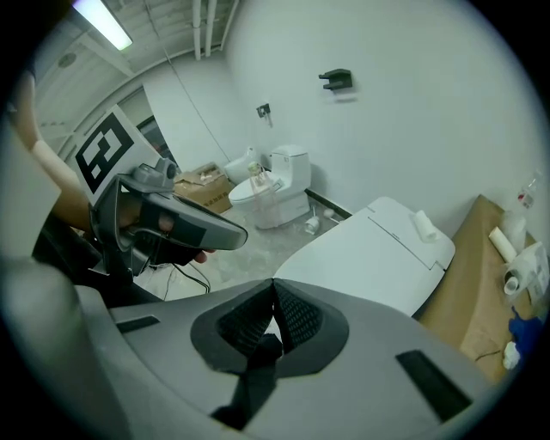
Input: i need the depth for pixel 180,119
Give it in meters.
Output: 1.681
Input: Distance between pixel 180,119 and pixel 262,207 please
Give it in meters.
Output: 2.396
Input: What's the range from the camera to pixel 345,124, in meters?
Output: 0.670
